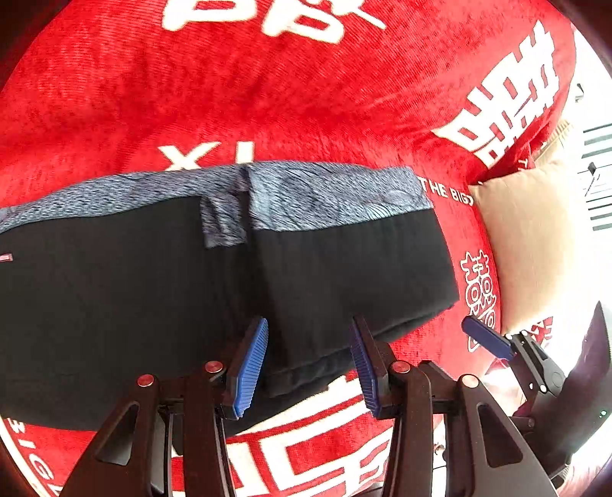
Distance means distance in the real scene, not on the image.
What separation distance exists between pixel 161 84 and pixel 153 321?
179 mm

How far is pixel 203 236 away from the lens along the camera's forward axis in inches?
6.04

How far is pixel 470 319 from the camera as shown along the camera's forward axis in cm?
17.0

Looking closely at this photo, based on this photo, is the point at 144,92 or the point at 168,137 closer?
the point at 144,92

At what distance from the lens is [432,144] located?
11.91 inches

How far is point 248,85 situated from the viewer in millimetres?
156

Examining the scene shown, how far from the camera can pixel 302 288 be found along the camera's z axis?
0.516ft

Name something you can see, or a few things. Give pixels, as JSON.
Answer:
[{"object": "grey waistband", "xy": [329, 195]}]

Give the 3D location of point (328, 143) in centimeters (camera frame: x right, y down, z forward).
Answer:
(2.2, -12.5, 23.0)

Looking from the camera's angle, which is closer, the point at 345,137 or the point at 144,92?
the point at 144,92

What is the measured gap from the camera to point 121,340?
0.111 meters

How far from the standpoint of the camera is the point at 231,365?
0.079 meters

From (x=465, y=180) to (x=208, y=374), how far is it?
0.546 metres

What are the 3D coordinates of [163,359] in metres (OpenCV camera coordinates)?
(-0.093, 0.064, 0.122)

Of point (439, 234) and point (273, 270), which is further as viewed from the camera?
point (439, 234)

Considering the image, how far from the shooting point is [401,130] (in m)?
0.263

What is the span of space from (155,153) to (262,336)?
18.0 cm

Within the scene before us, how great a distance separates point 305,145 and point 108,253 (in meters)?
0.199
